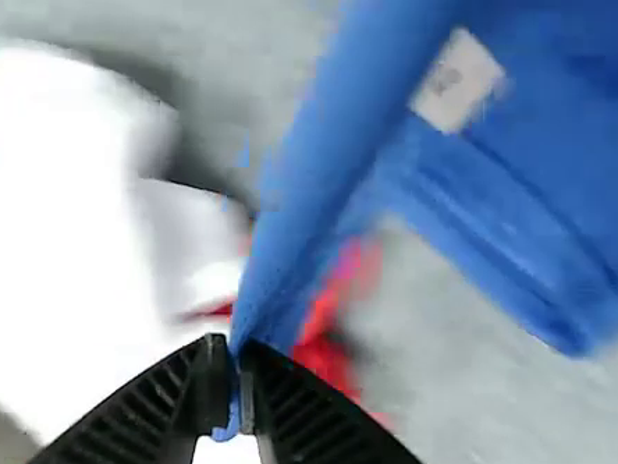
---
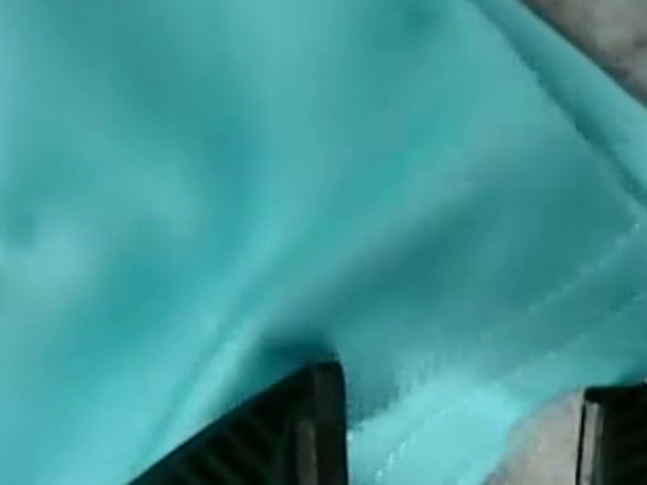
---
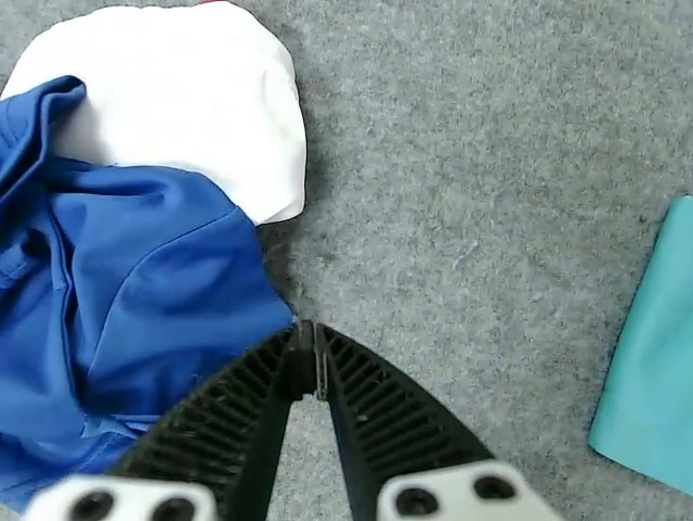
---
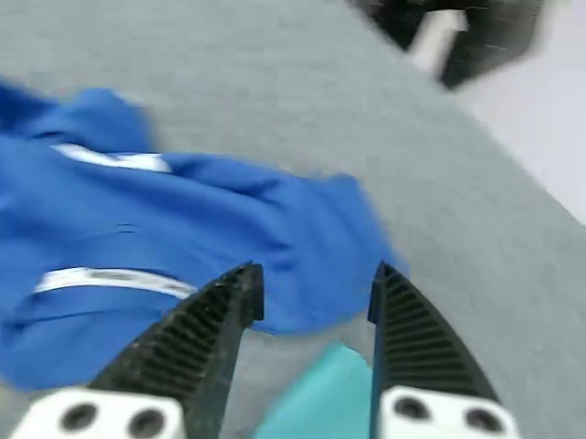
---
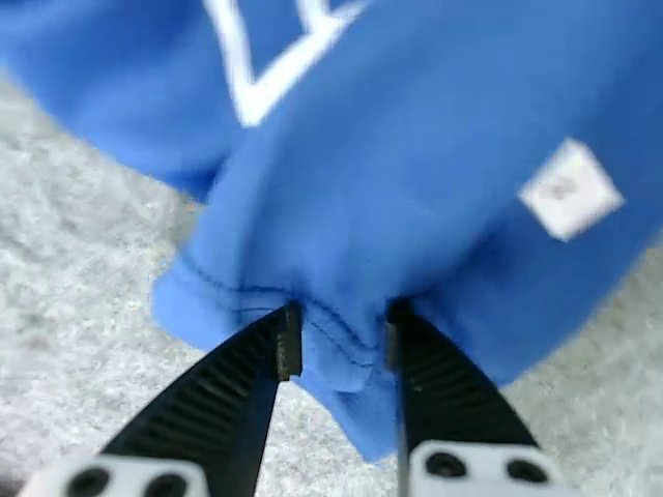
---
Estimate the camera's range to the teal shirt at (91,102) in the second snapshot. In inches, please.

4.7

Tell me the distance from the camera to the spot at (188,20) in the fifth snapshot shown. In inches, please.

4.4

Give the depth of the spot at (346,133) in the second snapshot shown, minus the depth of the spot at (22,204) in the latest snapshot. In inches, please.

-1.0

